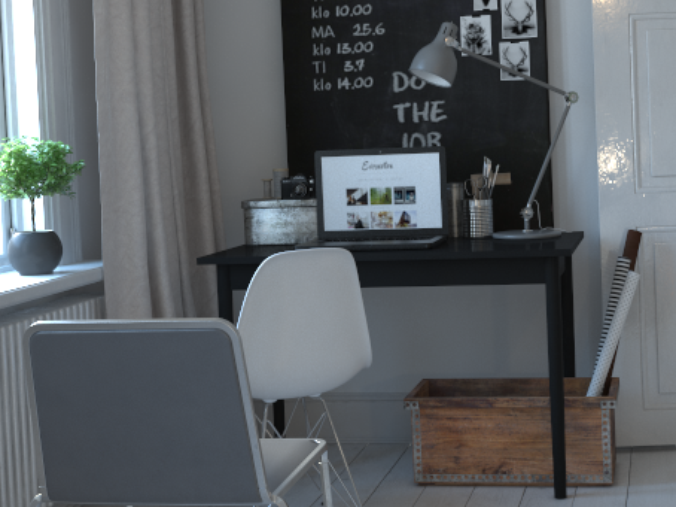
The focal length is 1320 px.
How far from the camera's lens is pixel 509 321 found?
471cm

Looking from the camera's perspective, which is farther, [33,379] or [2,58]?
[2,58]

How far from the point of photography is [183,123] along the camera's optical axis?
4.61 metres

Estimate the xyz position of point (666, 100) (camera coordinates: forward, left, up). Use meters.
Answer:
(4.37, -1.11, 0.51)

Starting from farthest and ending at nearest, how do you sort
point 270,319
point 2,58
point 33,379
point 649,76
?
point 649,76 > point 2,58 > point 270,319 > point 33,379

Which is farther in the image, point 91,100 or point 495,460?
point 91,100

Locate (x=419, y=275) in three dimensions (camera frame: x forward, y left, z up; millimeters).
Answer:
(4035, -249, -65)

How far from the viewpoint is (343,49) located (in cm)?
470

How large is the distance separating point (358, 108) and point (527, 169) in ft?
2.12

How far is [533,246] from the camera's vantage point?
3983 millimetres

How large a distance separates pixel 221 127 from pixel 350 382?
105cm

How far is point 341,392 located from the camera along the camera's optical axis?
16.0 ft

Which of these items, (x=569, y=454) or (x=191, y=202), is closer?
(x=569, y=454)

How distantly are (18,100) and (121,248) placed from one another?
1.80 ft

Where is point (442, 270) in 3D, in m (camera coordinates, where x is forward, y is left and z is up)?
(4.02, -0.32, -0.05)

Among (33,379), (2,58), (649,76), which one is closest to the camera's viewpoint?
(33,379)

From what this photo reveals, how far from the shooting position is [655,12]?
435 centimetres

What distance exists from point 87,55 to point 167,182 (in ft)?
1.67

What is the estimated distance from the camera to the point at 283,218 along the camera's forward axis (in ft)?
14.7

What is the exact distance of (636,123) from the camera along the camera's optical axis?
4.38 m

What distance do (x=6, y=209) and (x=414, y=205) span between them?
4.22 ft

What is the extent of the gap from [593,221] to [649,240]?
0.82ft

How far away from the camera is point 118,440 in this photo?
2.54 m
